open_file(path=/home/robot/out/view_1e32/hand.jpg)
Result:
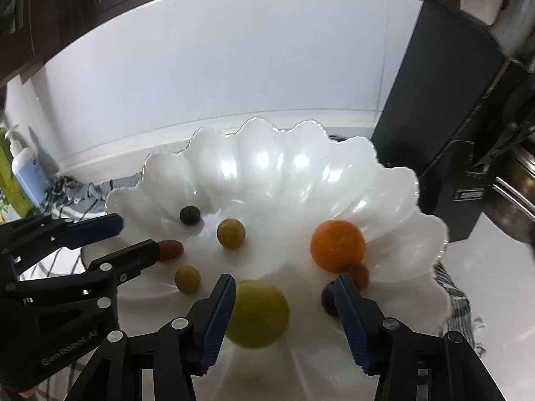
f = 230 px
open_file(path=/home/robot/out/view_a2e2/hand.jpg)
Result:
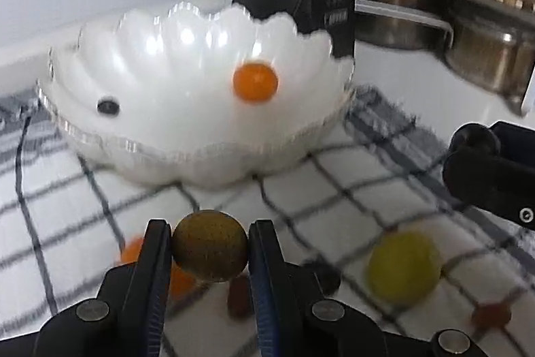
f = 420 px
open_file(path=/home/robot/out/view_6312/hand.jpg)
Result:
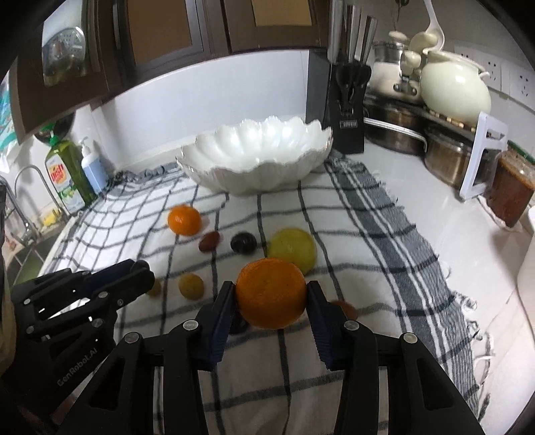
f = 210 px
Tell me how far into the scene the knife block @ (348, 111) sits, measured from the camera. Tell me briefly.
Around 34.4 centimeters.
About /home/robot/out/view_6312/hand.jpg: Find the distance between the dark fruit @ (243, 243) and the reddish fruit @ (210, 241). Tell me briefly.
It's about 4.8 centimeters.
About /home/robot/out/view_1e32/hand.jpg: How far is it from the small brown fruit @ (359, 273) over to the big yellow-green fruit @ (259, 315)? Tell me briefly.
I'd say 7.7 centimeters.
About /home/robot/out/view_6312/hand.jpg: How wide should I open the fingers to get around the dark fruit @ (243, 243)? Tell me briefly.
3.0 centimeters, roughly.
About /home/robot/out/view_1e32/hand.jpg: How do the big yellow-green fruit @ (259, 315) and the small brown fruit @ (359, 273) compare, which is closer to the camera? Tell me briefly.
The big yellow-green fruit is nearer the lens.
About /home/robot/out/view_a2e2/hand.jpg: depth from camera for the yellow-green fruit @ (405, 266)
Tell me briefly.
Close to 22.0 centimeters.
